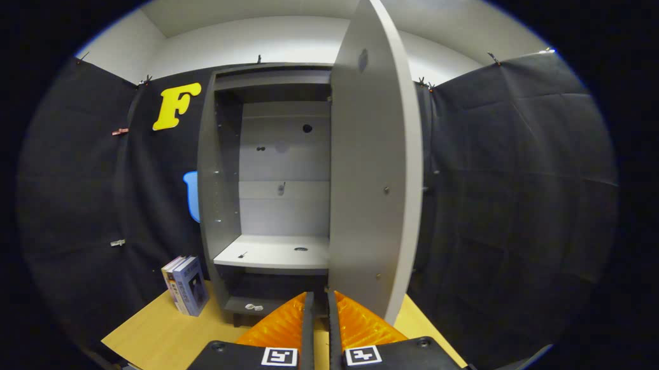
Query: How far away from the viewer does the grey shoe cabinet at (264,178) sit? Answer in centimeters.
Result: 75.8 centimeters
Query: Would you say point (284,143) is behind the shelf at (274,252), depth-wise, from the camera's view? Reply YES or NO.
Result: YES
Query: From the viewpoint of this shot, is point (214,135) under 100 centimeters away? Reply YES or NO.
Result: YES
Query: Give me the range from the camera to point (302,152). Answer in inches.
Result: 30.3 inches
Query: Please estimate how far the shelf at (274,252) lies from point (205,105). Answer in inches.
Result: 20.9 inches
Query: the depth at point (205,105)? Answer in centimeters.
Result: 46.7 centimeters
